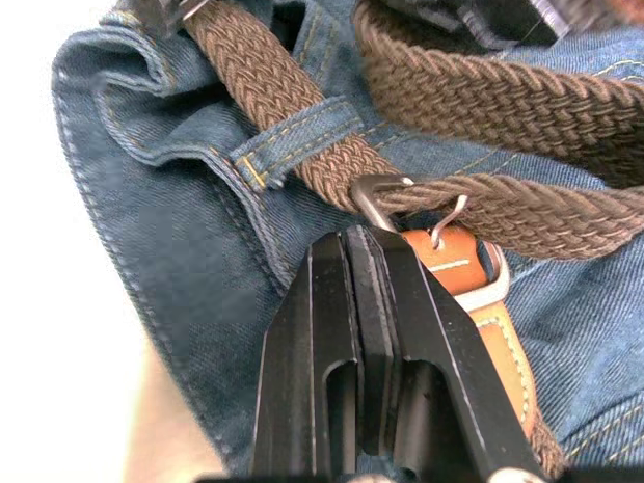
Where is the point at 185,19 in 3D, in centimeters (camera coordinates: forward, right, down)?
(10.4, -3.5, -5.8)

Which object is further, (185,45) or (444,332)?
(185,45)

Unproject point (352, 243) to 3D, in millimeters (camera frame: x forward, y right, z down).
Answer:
(82, 6, 0)

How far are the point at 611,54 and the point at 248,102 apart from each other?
0.461ft

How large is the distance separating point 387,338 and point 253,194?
57mm

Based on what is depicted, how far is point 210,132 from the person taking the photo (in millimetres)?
109

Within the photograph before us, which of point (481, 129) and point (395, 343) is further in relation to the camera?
point (481, 129)

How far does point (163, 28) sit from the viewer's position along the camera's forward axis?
0.330ft

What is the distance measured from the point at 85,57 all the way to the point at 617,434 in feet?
0.57

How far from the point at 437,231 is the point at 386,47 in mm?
55

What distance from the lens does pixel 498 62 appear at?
0.10 m

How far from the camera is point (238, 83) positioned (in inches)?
4.18

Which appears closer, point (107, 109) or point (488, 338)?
point (488, 338)

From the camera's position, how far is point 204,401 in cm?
10.2

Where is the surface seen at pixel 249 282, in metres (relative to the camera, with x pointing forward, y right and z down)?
(0.112, -0.020, 0.011)

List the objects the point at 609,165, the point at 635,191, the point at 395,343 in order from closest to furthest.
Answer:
the point at 395,343 → the point at 635,191 → the point at 609,165

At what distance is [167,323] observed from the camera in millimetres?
107

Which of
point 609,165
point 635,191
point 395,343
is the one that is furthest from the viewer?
point 609,165

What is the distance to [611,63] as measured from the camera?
0.15 meters

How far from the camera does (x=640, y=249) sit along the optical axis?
11.5 centimetres

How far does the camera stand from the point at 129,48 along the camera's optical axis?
10.6 cm

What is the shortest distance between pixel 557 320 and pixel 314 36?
112 millimetres
